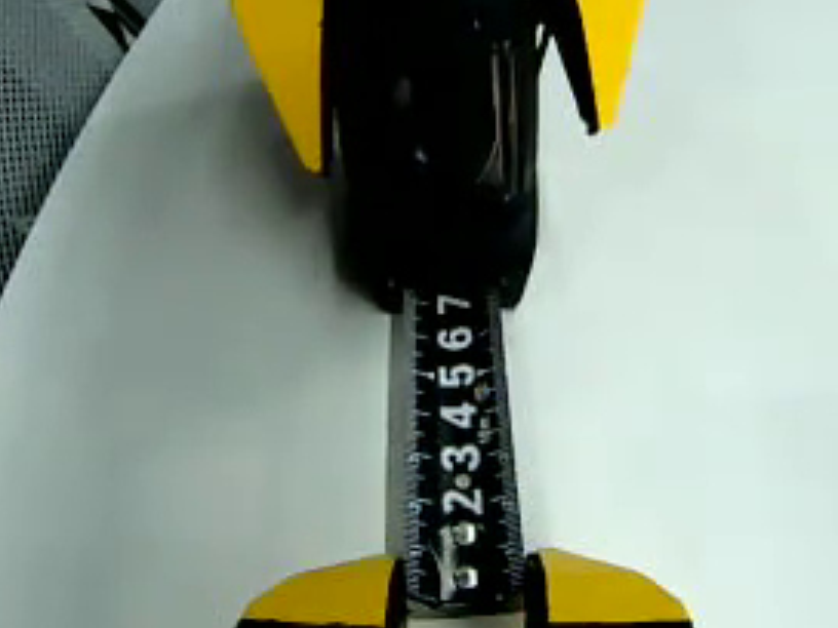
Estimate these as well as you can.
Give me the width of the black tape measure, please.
roughly 0.9 in
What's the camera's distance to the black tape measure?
Close to 4.9 in.
